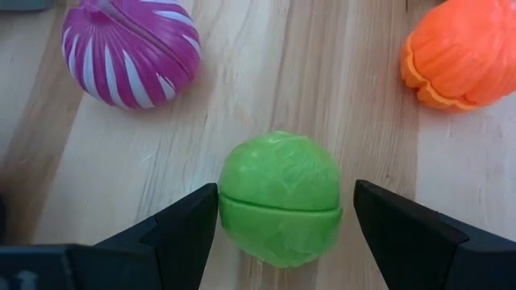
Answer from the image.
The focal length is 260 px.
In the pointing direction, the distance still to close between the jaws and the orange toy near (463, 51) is 19 millimeters.
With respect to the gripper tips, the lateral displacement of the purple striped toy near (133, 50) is 57 millimeters to the left.
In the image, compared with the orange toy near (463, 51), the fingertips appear lower.
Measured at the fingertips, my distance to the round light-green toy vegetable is 22 millimeters.
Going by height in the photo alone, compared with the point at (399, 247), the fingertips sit higher.
